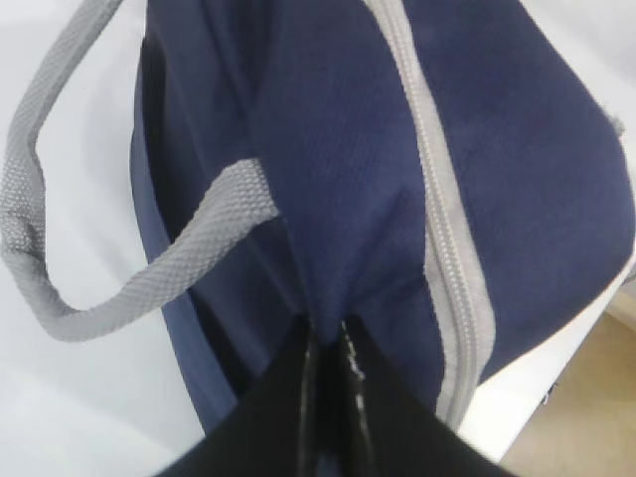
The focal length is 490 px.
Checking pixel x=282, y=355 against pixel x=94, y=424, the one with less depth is pixel x=282, y=355.
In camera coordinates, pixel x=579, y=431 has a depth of 1113 mm.
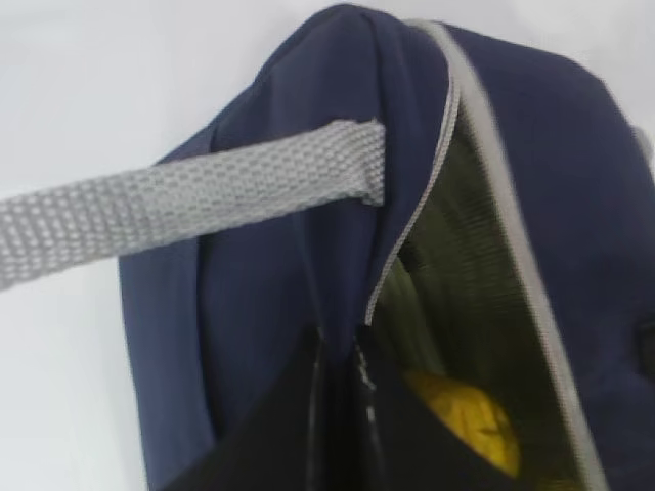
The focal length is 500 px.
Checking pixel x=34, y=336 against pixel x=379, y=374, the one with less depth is pixel x=379, y=374.
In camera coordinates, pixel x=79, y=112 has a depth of 335 mm.
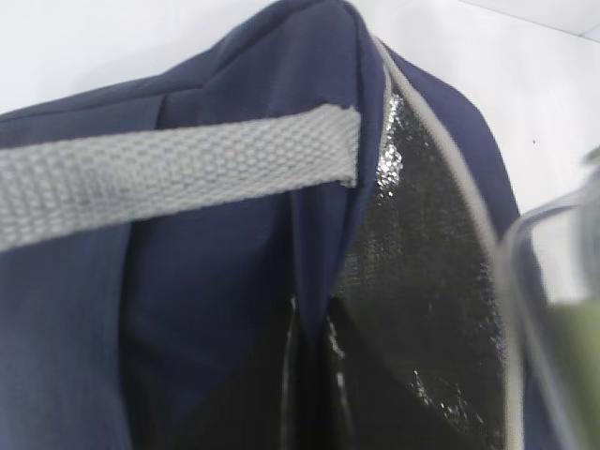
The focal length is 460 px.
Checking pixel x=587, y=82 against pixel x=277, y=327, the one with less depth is pixel x=277, y=327.
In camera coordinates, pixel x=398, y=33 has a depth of 500 mm.
